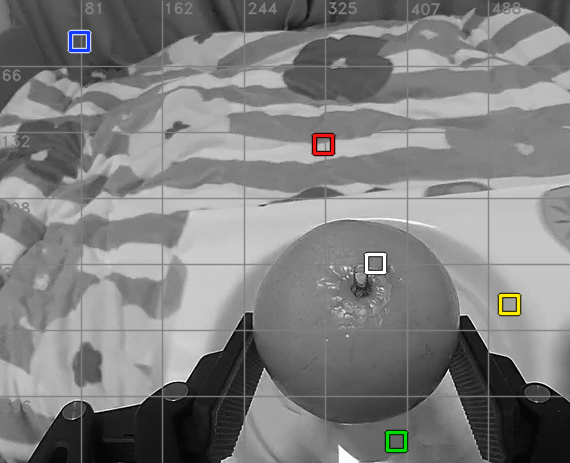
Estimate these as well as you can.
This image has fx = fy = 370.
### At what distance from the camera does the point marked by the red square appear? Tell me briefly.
About 0.677 metres from the camera.

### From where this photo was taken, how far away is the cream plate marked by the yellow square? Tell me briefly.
Its depth is about 0.189 metres.

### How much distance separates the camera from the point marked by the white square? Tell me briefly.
It's 0.091 metres away.

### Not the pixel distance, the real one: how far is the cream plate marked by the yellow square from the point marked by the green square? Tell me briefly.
I get 0.107 metres.

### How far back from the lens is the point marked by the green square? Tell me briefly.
0.174 metres, roughly.

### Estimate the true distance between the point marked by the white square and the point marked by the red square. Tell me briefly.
Best guess: 0.613 metres.

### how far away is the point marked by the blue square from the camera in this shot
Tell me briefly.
1.119 metres or so.

